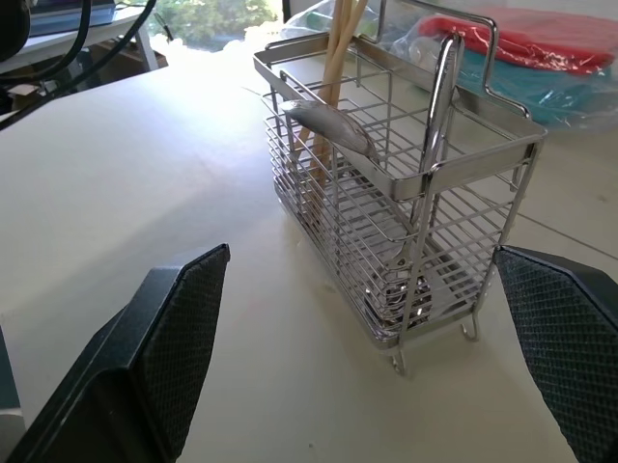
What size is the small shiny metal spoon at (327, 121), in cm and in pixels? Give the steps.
True size ≈ 4.6 cm
Opposite edges: (289, 100), (375, 149)
Apparent size = √((375 − 289)² + (149 − 100)²) = 99 px
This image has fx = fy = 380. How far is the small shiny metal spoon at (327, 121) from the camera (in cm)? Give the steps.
Depth = focal length × true size / apparent size = 380 × 4.6 / 99 = 17.7 cm
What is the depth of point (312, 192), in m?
0.30
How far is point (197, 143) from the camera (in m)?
0.50
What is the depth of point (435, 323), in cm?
24.7
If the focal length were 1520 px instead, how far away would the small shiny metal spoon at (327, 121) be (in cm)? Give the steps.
Depth = focal length × true size / apparent size = 1520 × 4.6 / 99 = 70.6 cm
